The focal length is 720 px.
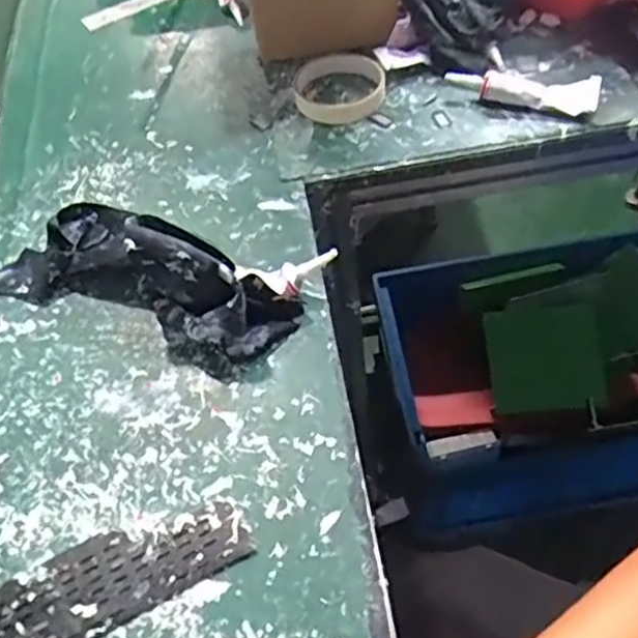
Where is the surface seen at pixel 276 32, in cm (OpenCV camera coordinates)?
(-4.2, -27.7, 69.0)

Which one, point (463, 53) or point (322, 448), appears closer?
point (322, 448)

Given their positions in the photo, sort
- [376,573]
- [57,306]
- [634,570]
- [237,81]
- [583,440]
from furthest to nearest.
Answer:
[583,440]
[237,81]
[57,306]
[376,573]
[634,570]

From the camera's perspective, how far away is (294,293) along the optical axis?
0.52 metres

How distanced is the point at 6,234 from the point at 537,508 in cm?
86.2

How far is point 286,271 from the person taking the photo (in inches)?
20.75

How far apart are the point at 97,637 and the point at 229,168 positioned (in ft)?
1.28

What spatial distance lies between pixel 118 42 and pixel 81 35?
48 mm

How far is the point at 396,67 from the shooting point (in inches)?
26.42

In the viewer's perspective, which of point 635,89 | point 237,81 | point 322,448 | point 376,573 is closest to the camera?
point 376,573

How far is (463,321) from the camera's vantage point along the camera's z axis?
3.754ft

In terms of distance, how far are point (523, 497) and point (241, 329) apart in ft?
2.46

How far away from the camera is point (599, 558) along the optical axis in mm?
1127

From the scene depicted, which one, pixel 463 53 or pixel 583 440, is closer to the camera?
pixel 463 53

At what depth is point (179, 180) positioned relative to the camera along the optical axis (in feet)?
2.04

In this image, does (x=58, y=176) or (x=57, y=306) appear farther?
(x=58, y=176)

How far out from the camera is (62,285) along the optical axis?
1.820 ft

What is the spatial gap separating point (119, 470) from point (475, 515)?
794mm

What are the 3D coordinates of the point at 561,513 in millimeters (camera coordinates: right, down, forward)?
(371, 297, 1099)

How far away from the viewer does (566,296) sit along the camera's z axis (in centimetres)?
110.6

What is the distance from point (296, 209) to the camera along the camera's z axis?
59.1cm

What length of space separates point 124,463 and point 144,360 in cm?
7.9

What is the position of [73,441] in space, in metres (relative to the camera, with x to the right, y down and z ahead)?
(-0.163, 0.081, 0.475)
